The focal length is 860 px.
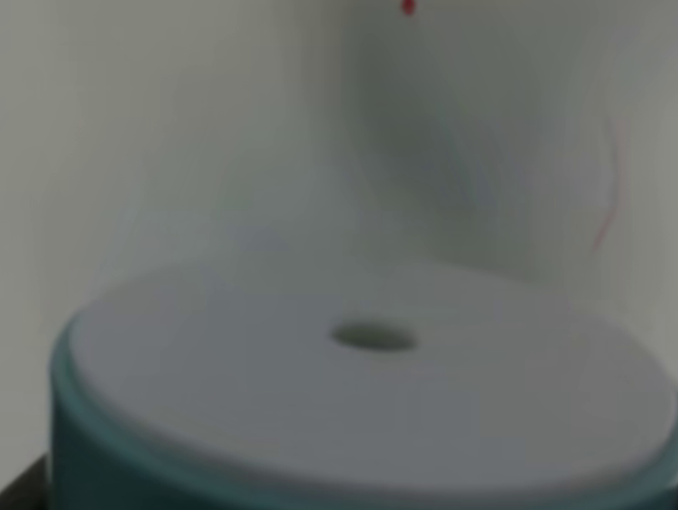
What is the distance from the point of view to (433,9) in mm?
204

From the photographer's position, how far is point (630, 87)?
0.656 ft

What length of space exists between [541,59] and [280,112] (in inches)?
2.52

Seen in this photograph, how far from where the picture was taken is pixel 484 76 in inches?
8.08

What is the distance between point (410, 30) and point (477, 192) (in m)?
0.042

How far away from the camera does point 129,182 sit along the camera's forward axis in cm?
22.8

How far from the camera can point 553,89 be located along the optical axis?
20.3cm

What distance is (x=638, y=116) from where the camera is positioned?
0.660 feet

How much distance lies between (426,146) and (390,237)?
0.081 feet

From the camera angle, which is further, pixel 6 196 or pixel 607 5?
pixel 6 196

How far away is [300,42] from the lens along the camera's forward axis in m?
0.211

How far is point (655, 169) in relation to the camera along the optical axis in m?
0.203

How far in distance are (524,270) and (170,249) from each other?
93 mm

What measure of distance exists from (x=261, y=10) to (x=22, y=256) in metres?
0.095

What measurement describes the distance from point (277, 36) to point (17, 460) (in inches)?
5.75

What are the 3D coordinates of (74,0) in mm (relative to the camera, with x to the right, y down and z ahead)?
(-66, -63, 218)

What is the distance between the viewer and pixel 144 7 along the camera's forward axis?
0.707 feet

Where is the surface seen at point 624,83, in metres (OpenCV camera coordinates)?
(0.065, -0.039, 0.200)

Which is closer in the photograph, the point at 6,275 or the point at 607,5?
the point at 607,5

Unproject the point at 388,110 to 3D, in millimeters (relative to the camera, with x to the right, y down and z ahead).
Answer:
(12, -35, 211)
